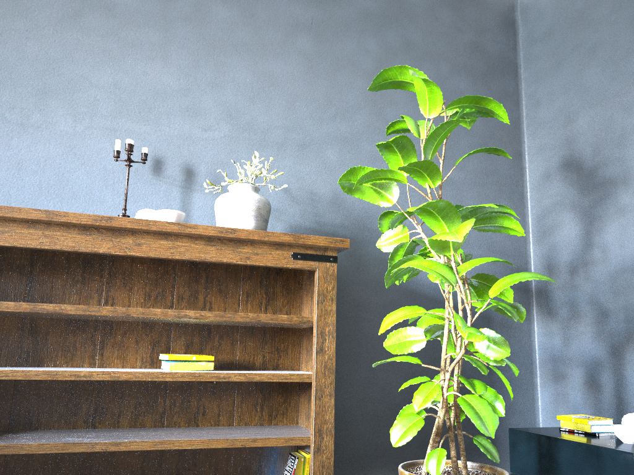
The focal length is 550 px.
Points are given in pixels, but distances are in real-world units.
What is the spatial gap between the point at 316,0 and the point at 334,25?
0.16 m

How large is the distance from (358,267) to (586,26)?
70.0 inches

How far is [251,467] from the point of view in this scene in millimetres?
2420

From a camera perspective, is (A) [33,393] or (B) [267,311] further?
(B) [267,311]

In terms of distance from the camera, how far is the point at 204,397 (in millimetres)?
2406

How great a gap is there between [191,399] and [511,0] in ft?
10.0

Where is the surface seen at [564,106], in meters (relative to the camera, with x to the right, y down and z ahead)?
(1.37, -0.77, 3.03)

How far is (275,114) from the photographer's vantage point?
2808 millimetres

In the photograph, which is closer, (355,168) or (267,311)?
(355,168)

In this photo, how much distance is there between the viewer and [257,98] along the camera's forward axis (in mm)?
2793

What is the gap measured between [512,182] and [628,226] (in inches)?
30.9

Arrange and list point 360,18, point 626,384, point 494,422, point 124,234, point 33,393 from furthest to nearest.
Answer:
point 360,18, point 626,384, point 33,393, point 124,234, point 494,422

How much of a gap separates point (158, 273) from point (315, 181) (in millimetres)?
912

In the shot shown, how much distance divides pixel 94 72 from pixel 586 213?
8.25 ft

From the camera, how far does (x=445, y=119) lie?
7.53ft

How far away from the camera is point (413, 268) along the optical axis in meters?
2.18

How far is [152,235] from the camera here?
6.84 feet

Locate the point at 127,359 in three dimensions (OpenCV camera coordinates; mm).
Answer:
(-804, 480, 2333)

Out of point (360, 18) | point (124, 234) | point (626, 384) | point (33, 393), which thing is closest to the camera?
point (124, 234)

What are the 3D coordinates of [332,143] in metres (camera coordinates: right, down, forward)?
(0.08, -0.54, 2.89)

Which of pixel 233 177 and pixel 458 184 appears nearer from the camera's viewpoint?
pixel 233 177

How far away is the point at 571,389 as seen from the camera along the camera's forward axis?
2812mm

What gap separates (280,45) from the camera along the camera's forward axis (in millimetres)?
2888
